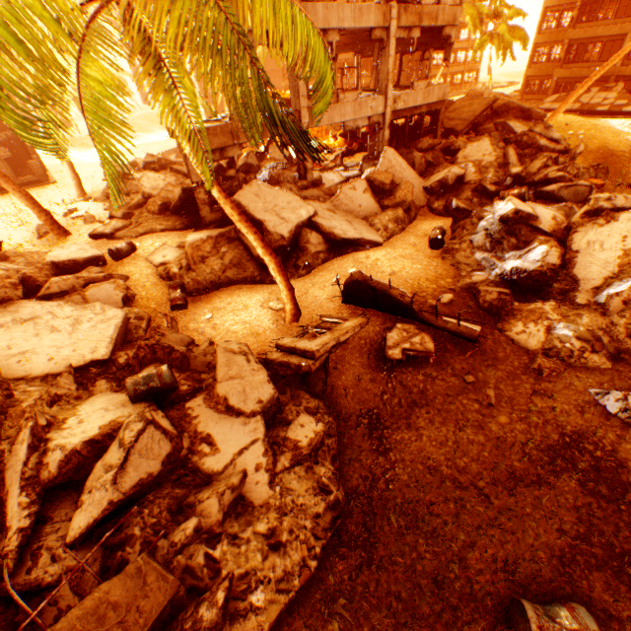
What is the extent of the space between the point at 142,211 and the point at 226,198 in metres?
10.8

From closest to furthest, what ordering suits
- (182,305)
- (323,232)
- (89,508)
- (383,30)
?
(89,508), (182,305), (323,232), (383,30)

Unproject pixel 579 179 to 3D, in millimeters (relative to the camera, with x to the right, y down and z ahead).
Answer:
(11148, -5730, 13336)

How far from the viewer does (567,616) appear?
3.92m

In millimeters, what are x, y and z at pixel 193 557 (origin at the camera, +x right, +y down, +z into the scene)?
(-1759, 3497, 4559)

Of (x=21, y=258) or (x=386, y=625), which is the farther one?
(x=21, y=258)

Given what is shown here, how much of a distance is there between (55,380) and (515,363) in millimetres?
10473

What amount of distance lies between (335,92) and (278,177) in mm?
4215

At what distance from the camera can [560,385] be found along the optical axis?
22.0 feet

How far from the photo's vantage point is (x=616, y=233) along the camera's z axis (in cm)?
839

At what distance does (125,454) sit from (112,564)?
4.53 ft

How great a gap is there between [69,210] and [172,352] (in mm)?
13805

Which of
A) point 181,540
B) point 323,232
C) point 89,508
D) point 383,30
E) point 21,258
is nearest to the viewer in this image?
point 89,508

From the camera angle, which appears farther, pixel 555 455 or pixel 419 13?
pixel 419 13

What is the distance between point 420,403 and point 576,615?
3.52 meters

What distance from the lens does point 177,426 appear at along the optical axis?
19.9 ft

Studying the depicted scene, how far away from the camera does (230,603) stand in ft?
14.0

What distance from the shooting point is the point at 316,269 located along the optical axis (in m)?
10.7

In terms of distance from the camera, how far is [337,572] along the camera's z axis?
16.0ft

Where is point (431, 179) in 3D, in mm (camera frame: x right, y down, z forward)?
(5313, -6217, 14469)

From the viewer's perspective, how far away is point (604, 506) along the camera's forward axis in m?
5.03

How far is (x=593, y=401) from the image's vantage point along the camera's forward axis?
6305 mm

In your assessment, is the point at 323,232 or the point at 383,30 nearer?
the point at 323,232
